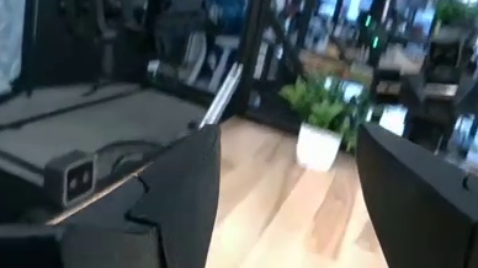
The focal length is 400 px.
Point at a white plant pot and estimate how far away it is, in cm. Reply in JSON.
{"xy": [317, 140], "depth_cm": 64.5}
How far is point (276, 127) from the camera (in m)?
0.804
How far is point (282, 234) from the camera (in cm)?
46.6
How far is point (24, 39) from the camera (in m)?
2.679
